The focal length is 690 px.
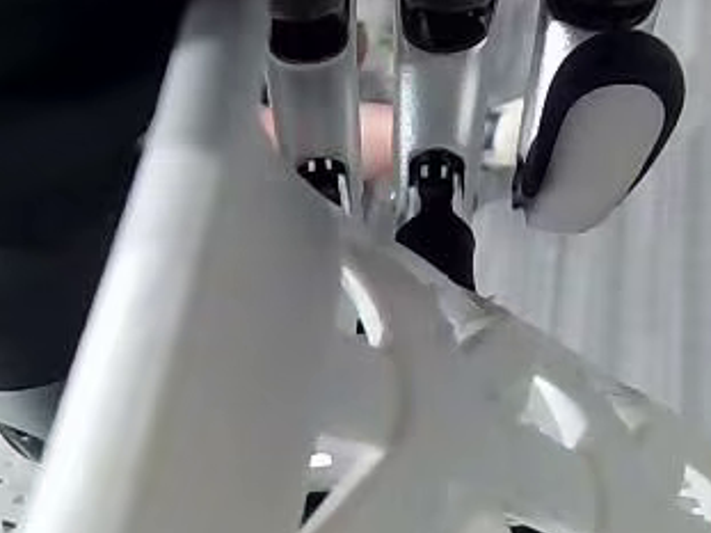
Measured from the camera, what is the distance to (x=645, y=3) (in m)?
0.100

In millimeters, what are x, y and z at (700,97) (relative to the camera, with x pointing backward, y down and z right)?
(-920, -213, 441)

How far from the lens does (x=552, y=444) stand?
0.075 meters

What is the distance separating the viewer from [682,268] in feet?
2.737

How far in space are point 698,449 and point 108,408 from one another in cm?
8.9

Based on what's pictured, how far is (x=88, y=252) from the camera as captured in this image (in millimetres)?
61

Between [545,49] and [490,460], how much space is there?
0.218ft

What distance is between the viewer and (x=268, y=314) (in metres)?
0.054

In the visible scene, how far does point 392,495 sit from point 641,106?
79 millimetres

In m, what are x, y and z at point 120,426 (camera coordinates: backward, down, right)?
(-0.043, 0.010, -0.015)

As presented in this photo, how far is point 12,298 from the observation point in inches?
2.40

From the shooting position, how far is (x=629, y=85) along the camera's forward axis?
0.346 feet

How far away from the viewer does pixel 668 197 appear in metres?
0.901

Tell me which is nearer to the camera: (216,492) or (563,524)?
(216,492)

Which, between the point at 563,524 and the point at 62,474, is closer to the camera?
the point at 62,474

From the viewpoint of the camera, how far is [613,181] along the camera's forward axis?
0.123m

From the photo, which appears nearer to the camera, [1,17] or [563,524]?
[1,17]

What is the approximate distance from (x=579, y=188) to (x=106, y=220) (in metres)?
0.089

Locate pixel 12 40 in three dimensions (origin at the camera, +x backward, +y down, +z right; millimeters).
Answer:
(-46, -14, -22)
